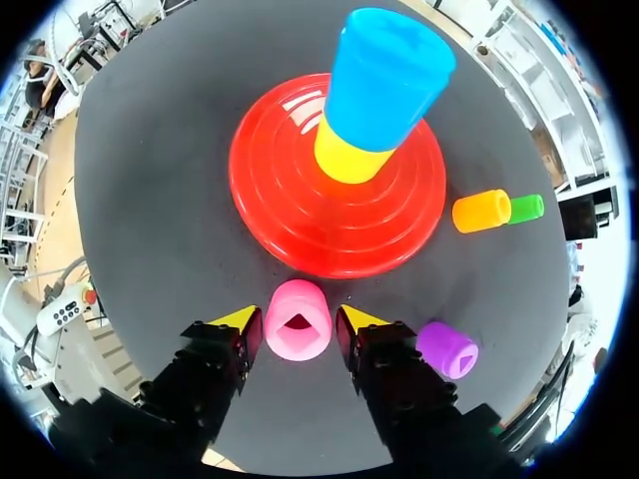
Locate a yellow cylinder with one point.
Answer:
[350,160]

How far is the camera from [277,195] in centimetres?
13.1

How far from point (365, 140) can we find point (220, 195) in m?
0.12

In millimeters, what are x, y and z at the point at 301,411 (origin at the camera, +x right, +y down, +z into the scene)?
(-5, 165, 143)

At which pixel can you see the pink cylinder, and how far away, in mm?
(298, 319), 108 mm

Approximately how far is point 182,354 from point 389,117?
0.13m

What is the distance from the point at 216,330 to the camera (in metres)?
0.08

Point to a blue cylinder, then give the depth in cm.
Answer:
[384, 74], 4.5 cm

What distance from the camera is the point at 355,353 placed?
0.272ft

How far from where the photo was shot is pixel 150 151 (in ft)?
0.51

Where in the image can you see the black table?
[151,151]

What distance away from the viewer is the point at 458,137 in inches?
6.34

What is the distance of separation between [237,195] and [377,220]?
93 millimetres

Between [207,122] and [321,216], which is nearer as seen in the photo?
[321,216]

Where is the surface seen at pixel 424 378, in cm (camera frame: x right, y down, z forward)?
(4.2, 5.2, 5.3)

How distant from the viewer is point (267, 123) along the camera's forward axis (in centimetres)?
13.4

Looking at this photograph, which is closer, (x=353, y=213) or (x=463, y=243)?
(x=353, y=213)

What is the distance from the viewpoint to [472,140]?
161 millimetres

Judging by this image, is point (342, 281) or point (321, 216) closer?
point (321, 216)

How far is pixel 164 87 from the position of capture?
162mm

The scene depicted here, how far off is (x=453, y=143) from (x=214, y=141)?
0.23 meters
